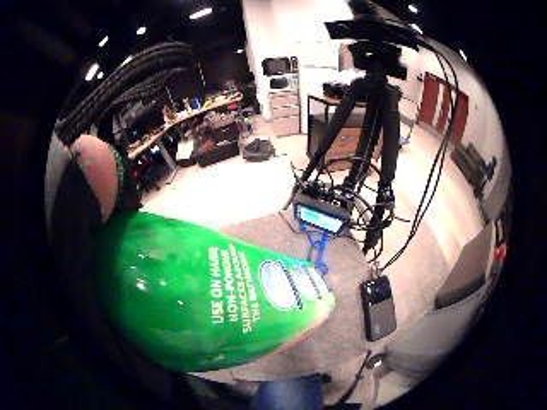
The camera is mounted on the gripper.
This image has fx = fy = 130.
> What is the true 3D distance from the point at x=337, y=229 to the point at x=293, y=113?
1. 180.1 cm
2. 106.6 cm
1. 180.1 cm
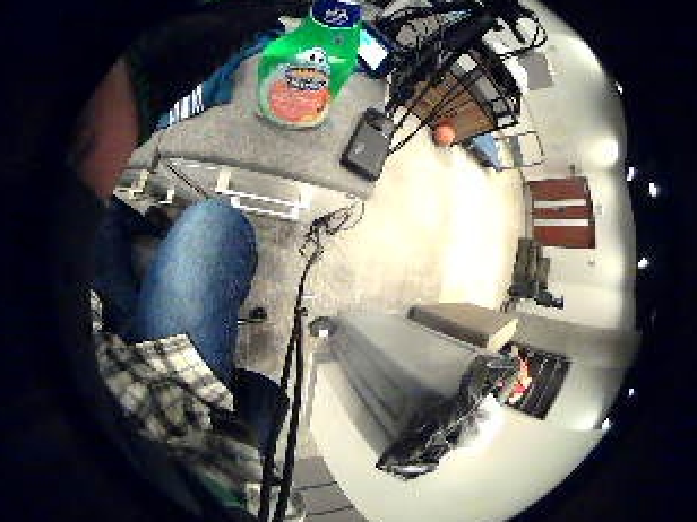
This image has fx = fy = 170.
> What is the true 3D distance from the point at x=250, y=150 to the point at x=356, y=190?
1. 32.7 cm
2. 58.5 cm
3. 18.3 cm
3. 18.3 cm
